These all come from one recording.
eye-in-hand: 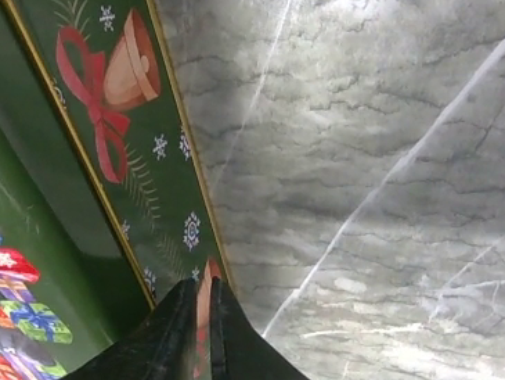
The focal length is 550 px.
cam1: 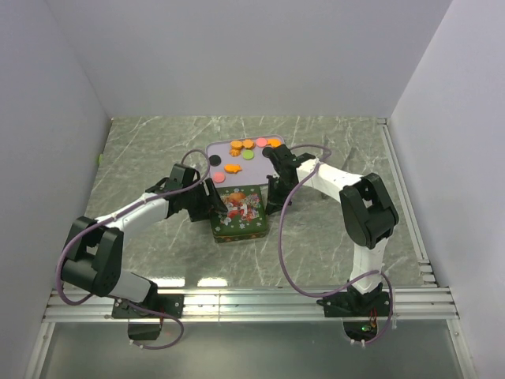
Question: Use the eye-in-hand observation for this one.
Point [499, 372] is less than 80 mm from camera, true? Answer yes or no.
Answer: No.

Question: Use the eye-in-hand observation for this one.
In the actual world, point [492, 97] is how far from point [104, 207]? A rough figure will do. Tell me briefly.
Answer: About 86 mm, straight-line.

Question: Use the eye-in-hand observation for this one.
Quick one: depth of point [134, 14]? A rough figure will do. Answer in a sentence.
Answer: It's roughly 120 mm from the lens.

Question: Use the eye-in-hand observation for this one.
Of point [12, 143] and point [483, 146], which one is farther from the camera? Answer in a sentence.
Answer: That's point [483, 146].

